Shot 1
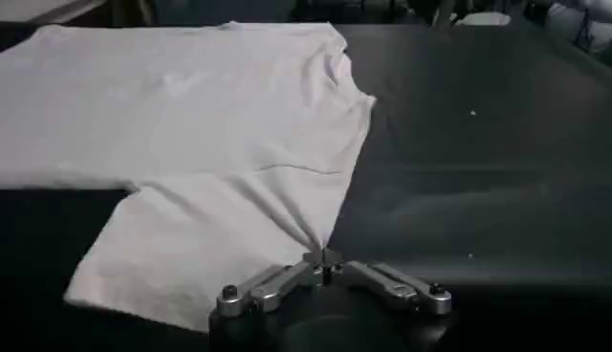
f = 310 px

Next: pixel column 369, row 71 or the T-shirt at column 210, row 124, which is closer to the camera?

the T-shirt at column 210, row 124

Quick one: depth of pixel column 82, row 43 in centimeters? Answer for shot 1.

approximately 58 cm

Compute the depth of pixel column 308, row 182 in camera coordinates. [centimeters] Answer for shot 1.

approximately 30 cm

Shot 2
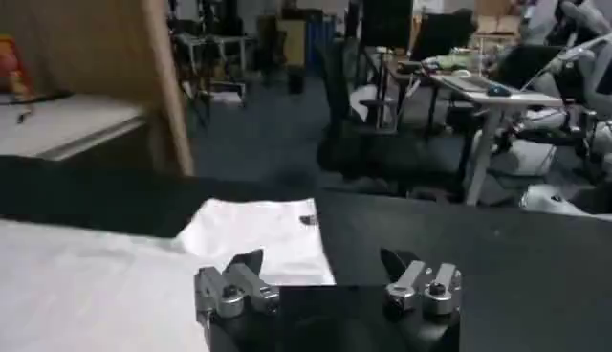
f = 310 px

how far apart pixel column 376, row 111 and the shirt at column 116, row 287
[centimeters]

approximately 177 cm

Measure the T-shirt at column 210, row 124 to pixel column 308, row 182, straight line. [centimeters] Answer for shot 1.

approximately 16 cm

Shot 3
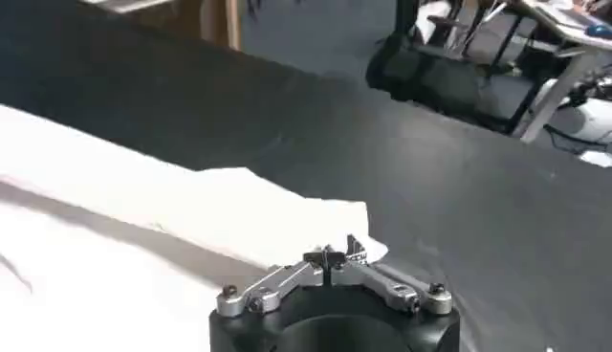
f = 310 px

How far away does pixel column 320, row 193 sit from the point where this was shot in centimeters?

approximately 35 cm

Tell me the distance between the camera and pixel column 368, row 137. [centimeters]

approximately 44 cm

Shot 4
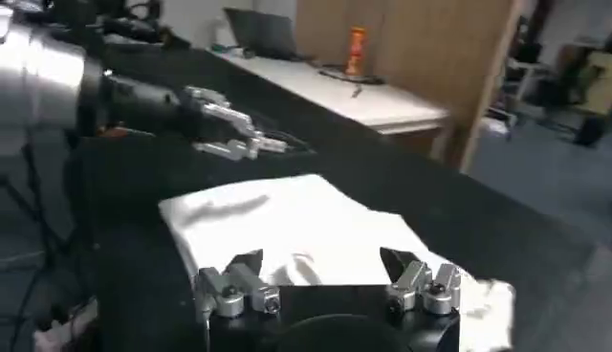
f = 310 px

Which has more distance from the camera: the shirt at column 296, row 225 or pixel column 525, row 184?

pixel column 525, row 184

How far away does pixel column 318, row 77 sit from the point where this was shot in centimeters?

approximately 138 cm

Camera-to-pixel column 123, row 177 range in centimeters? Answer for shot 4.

approximately 43 cm

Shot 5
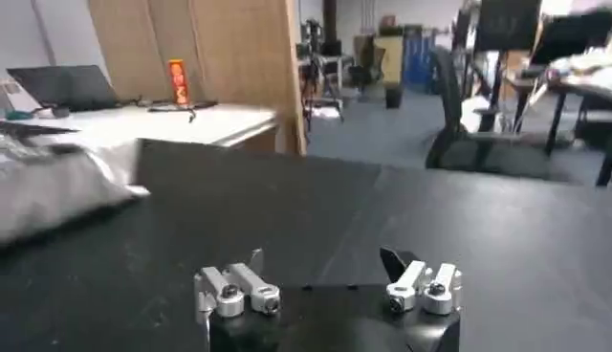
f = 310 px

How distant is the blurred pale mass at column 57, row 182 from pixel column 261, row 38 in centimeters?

approximately 131 cm

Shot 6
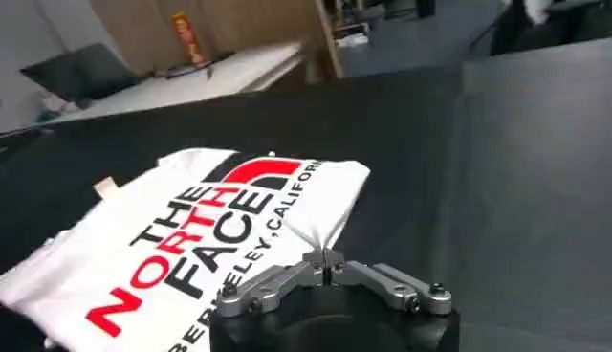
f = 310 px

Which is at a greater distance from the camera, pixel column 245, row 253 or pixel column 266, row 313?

pixel column 245, row 253

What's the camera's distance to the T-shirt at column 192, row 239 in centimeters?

approximately 27 cm

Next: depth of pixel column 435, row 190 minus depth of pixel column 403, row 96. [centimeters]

approximately -18 cm

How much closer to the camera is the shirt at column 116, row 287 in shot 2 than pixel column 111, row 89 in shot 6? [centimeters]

109 cm

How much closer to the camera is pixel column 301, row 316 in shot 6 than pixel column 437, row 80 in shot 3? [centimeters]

132 cm

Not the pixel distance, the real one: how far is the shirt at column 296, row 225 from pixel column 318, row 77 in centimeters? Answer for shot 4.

approximately 114 cm

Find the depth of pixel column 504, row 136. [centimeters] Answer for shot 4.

approximately 394 cm

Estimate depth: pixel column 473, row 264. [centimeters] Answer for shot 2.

approximately 40 cm

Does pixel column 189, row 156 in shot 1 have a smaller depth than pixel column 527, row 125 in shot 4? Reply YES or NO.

YES

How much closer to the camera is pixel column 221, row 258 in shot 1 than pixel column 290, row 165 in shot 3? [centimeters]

15 cm

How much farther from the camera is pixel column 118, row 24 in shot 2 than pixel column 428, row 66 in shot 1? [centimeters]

81 cm

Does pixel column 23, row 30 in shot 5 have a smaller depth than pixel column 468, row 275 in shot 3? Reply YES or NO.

NO

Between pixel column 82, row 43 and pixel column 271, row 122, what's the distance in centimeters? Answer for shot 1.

approximately 47 cm

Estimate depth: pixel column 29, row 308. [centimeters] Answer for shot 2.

approximately 33 cm

